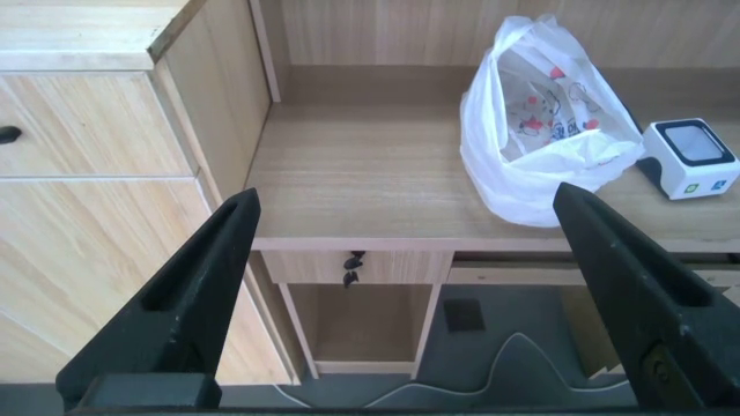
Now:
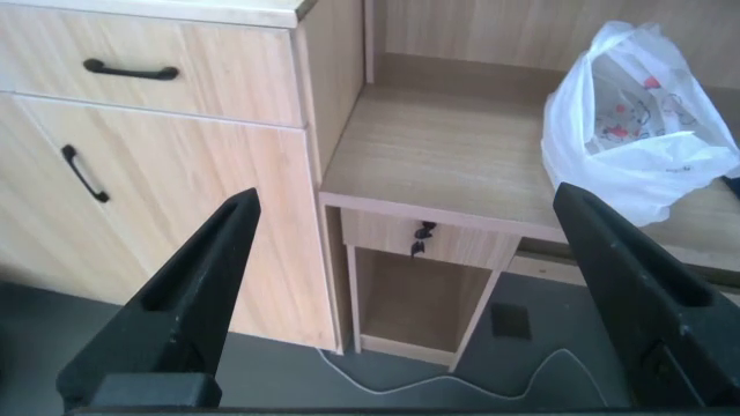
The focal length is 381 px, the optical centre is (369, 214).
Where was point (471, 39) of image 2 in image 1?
[378, 43]
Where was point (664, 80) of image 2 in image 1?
[567, 69]
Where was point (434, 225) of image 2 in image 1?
[363, 253]
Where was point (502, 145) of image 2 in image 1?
[423, 153]
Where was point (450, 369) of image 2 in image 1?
[412, 376]
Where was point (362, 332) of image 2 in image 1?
[315, 359]
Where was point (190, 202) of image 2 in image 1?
[83, 269]
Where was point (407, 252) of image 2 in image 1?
[341, 282]
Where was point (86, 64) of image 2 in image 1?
out of view
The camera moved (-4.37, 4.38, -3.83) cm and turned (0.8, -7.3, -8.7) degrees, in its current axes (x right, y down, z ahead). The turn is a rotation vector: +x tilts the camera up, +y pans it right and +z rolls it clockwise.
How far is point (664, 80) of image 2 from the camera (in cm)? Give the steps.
Same point in image 1: (567, 69)
Lens distortion: small
Without the rotation = (567, 69) rotated by (-0.8, 7.3, 8.7) degrees = (654, 101)
Parallax in y = 101 − 80 = 21 px
Pixels from centre = 101 − 214 = -113 px
Depth = (focal length × move down − pixels from centre × move ahead) / parallax = (381 × 4.38 − (-113) × (-3.83)) / 21 = (1668.78 − 432.79) / 21 = 1235.99 / 21 = 58.9 cm
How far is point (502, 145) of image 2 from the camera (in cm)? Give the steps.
Same point in image 1: (423, 153)
Lens distortion: small
Without the rotation = (423, 153) rotated by (-0.8, 7.3, 8.7) degrees = (482, 170)
Parallax in y = 170 − 145 = 25 px
Pixels from centre = 170 − 214 = -44 px
Depth = (focal length × move down − pixels from centre × move ahead) / parallax = (381 × 4.38 − (-44) × (-3.83)) / 25 = (1668.78 − 168.52) / 25 = 1500.26 / 25 = 60.0 cm
